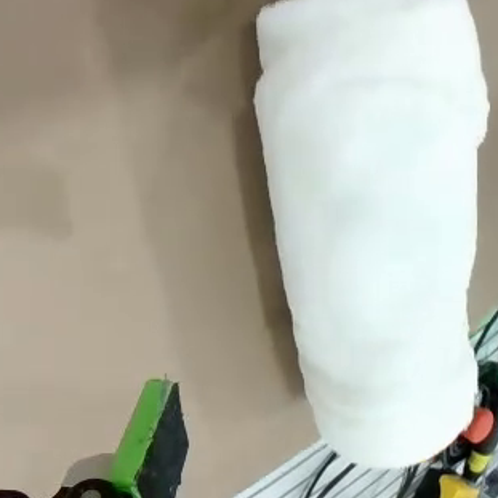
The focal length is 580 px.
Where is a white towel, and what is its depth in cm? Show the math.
Position in the image: (372, 285)
Endpoints: (274, 221), (475, 219)
Span in pixels = √((475 − 274)² + (221 − 219)²) = 201 px
Real span ≈ 8.0 cm
Depth = focal length × real span ÷ span in pixels = 580 × 8.0 ÷ 201 = 23.1 cm
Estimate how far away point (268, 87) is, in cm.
19.6
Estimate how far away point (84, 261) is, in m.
0.20
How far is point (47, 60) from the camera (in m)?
0.17
